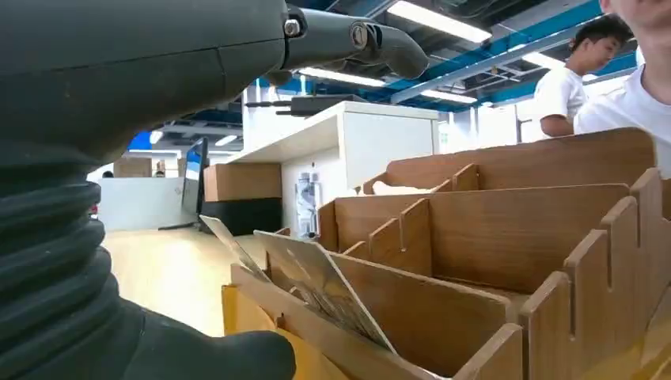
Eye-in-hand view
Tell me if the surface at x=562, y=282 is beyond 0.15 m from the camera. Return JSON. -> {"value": false}
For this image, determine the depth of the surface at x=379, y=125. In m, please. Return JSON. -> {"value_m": 0.526}
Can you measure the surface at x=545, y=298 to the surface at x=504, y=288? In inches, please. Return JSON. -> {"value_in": 3.4}
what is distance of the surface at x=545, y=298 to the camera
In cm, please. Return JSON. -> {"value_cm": 9.0}
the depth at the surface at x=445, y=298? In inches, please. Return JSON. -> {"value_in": 4.3}
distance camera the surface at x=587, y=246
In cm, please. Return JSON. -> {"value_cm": 10.1}
